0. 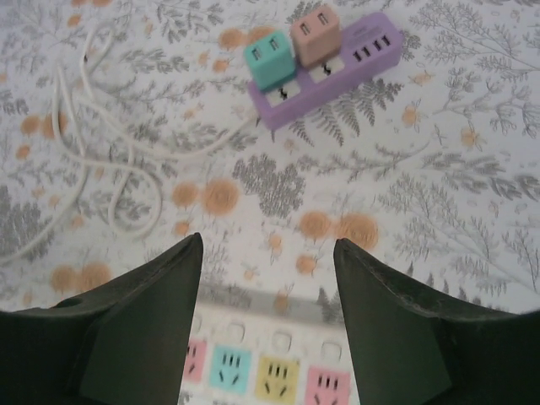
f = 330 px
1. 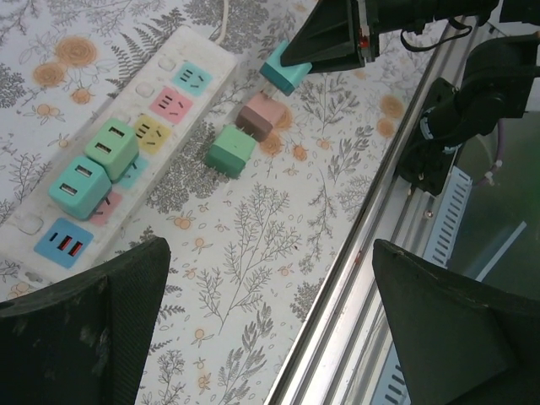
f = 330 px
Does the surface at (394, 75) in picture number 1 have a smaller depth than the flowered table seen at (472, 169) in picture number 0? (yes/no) No
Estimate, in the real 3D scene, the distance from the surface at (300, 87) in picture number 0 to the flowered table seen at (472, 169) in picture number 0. 7.2 inches
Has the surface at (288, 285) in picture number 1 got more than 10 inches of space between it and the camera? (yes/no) Yes
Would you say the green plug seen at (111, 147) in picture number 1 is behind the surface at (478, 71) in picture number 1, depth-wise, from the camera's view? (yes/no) No
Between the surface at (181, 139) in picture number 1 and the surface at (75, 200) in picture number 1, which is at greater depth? The surface at (181, 139) in picture number 1
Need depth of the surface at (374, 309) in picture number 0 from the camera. 3.5 inches
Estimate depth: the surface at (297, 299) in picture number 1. 13.9 inches
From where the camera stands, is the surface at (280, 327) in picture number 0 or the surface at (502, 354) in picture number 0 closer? The surface at (502, 354) in picture number 0
